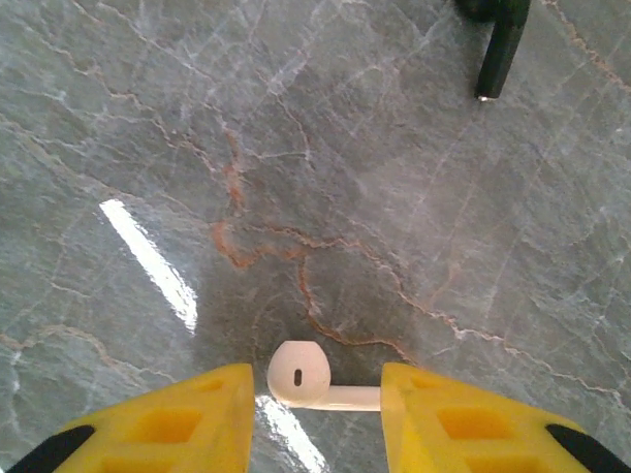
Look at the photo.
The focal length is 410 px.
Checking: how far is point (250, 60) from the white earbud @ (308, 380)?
about 79 millimeters

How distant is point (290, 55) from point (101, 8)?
about 46 millimeters

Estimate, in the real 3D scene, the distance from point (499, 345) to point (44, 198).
about 124 millimeters

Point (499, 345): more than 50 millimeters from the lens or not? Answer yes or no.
yes

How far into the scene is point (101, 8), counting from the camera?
about 94 millimeters

